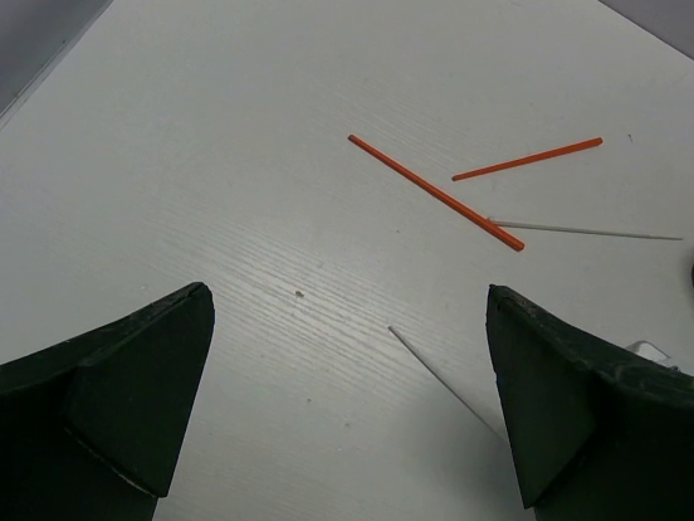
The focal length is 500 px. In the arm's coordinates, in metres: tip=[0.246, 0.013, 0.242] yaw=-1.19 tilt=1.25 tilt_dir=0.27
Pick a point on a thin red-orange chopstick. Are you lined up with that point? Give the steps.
Thin red-orange chopstick: at (468, 213)
Where the gripper would land if it went straight down: (258, 368)
Offset right in the picture ≈ 0.175 m
Offset up in the picture ≈ 0.142 m
Picture right, in the arm's axes = (cos(yaw), sin(yaw)) = (cos(-1.19), sin(-1.19)) = (0.372, -0.928)
Picture up, in the arm's axes = (-sin(yaw), cos(yaw)) = (0.928, 0.372)
Move = offset right × picture right + offset up × picture up = 0.175 × (0.372, -0.928) + 0.142 × (0.928, 0.372) = (0.197, -0.110) m
Goal = tip + move = (0.246, 0.013) + (0.197, -0.110) = (0.443, -0.097) m
Length of the move = √(0.197² + (-0.110)²) = 0.226 m
Lined up (within 0.02 m)? 0.226 ≥ 0.02, so no
